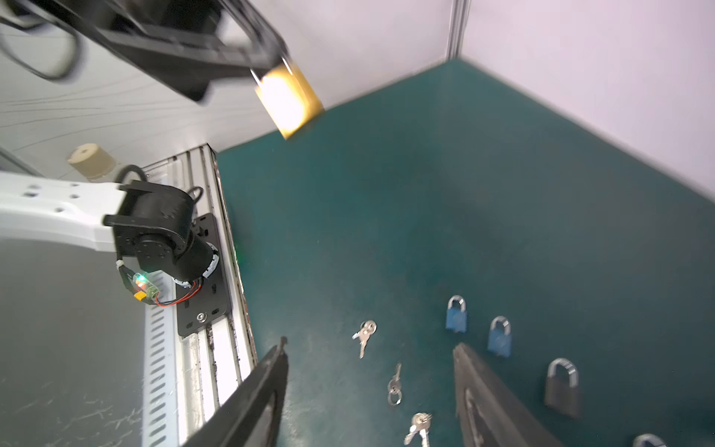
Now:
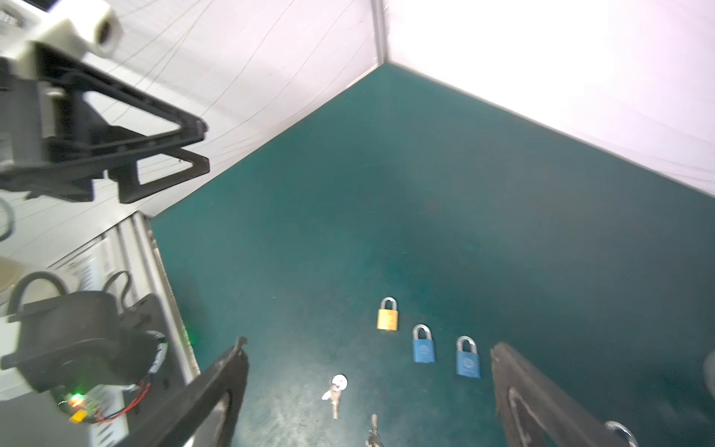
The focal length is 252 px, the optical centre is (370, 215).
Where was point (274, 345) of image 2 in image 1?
[312, 282]
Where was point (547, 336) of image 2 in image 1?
[586, 338]
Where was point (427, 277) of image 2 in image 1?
[469, 257]
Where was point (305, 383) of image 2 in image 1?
[336, 321]
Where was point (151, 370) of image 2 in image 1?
[203, 274]
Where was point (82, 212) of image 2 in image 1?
[164, 132]
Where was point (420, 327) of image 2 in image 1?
[455, 299]
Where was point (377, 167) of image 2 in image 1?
[433, 148]
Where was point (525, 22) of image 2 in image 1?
[619, 31]
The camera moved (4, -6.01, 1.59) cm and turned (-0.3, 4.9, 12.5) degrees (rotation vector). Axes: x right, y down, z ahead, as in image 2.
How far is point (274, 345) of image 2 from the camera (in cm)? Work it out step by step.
Same point in image 1: (312, 282)
Lens distortion: small, but non-square pixels can throw off triangulation
Depth ~ 35.7 cm
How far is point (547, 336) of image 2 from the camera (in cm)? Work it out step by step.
Same point in image 1: (586, 338)
Lens distortion: small
Without the rotation = (586, 338) rotated by (0.3, -4.9, -12.5) degrees = (570, 284)
Parallax in y = 284 - 336 = -52 px
Pixels from centre = 284 - 215 = 69 px
Depth = (focal length * move down - pixels from centre * move ahead) / parallax = (252 * (-6.01) - 69 * 1.59) / (-52) = (-1514.52 - 109.71) / (-52) = -1624.23 / (-52) = 31.2 cm
